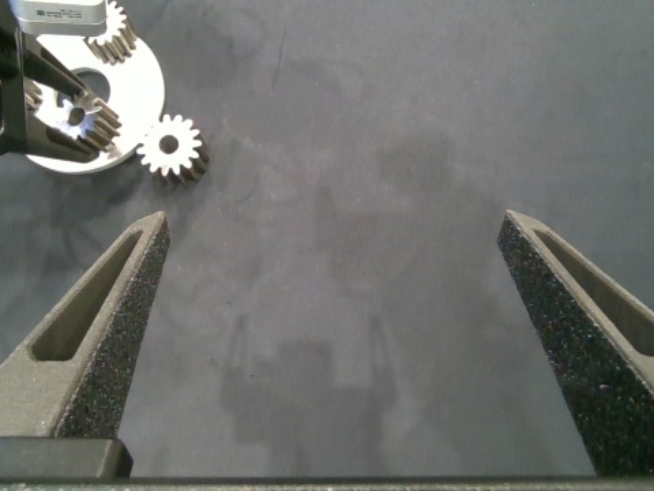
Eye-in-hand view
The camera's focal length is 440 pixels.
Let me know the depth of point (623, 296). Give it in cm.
Maybe 9.4 centimetres.
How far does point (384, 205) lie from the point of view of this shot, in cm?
Its depth is about 36.7 centimetres.
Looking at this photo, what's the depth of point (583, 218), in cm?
Maybe 37.4 centimetres.
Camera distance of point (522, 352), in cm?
Its depth is about 35.2 centimetres.
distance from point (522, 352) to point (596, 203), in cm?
roughly 13.8 centimetres
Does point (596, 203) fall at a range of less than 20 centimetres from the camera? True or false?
false
